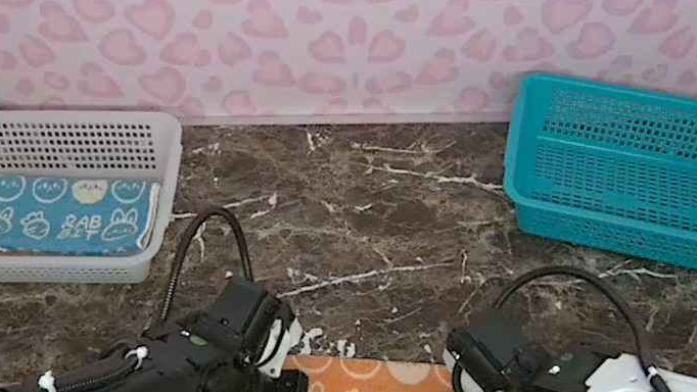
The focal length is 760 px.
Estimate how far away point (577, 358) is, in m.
0.652
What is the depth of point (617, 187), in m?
1.148
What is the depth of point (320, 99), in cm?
123.7
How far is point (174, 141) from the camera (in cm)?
107.4
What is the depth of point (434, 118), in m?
1.250
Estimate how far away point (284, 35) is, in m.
1.149
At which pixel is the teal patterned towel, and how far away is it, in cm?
(4, 211), 107.1 cm
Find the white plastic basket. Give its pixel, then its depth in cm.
(64, 194), 108.7 cm
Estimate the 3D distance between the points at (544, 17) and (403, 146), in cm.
28.3
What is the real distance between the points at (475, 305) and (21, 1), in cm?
76.3
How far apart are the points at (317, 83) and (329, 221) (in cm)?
24.0
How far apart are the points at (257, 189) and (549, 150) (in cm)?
46.0
